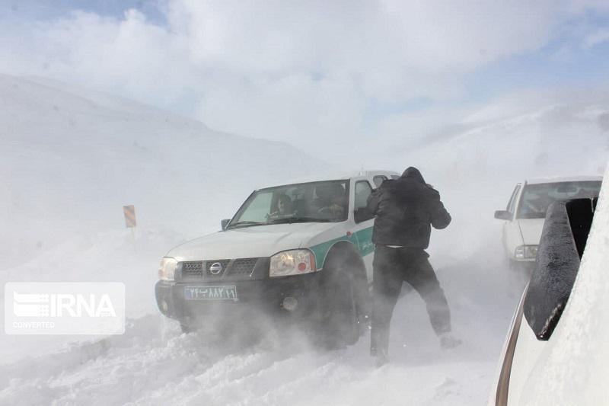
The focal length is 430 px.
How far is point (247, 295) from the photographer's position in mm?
3938

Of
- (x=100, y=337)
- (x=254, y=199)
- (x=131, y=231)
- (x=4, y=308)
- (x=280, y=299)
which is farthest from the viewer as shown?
(x=131, y=231)

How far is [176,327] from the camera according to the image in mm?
5164

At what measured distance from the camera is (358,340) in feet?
14.6

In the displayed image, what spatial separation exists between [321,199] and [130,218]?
320 inches

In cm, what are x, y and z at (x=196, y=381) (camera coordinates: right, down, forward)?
(-93, 153, 371)

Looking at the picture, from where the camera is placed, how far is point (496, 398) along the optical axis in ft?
3.72

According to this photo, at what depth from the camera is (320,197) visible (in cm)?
524

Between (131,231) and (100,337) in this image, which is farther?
(131,231)

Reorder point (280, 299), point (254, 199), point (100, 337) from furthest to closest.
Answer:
point (254, 199) > point (100, 337) > point (280, 299)

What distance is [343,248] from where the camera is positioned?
4.46 meters

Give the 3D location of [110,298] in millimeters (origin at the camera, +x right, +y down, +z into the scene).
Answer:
(-3435, 1701, 7641)

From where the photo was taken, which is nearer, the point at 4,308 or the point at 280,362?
the point at 280,362

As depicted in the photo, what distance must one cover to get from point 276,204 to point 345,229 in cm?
119

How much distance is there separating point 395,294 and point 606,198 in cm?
345

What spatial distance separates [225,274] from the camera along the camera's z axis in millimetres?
4082

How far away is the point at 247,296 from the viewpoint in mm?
3938

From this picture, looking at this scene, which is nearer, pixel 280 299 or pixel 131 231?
pixel 280 299

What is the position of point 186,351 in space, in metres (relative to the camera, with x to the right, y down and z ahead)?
(-1.21, 1.52, 4.41)

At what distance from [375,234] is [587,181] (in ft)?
14.4

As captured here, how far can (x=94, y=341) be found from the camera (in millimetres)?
4691

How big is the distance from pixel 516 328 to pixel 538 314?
625mm

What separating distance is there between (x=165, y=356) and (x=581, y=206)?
3.87 metres
